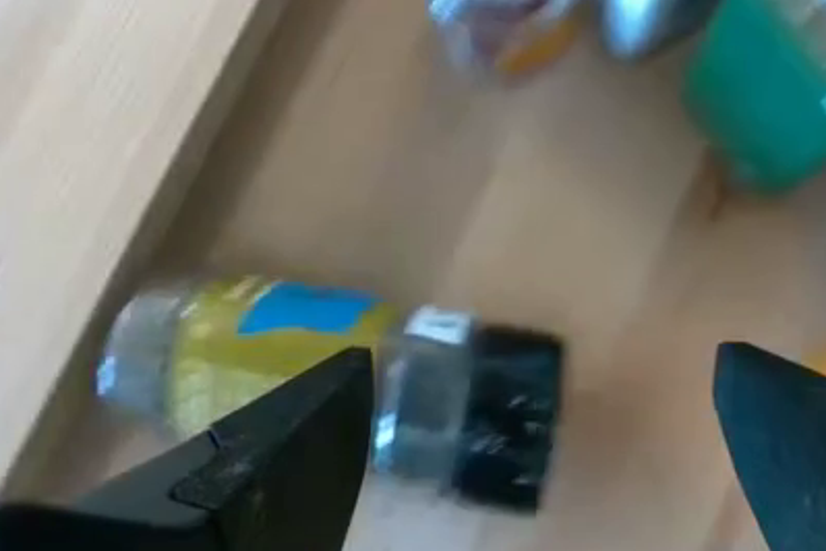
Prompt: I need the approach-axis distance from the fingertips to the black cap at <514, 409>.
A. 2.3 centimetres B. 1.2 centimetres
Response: A.

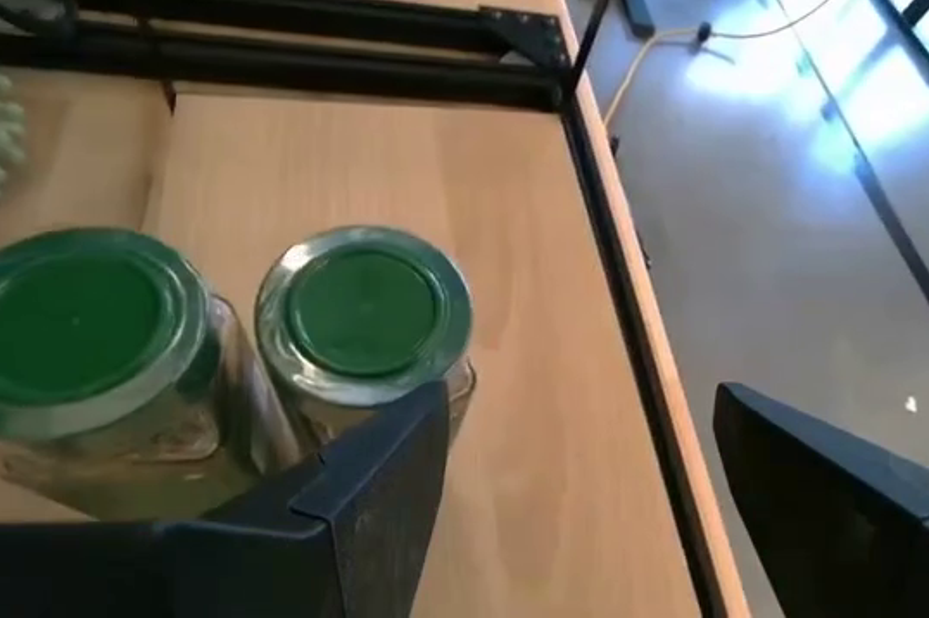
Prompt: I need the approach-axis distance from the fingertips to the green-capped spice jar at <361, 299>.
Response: 1.5 centimetres

